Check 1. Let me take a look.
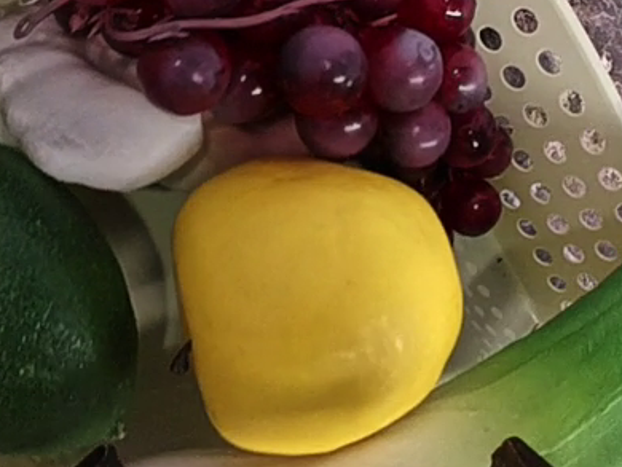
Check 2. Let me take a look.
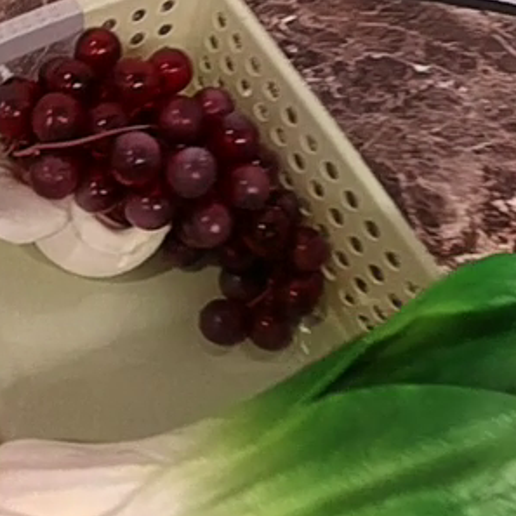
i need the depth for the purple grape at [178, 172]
~21.2cm

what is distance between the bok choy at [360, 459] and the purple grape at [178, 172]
~12.2cm

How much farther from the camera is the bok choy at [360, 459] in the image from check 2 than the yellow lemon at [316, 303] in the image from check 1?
5.9cm

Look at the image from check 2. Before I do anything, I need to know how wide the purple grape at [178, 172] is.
~1.9cm

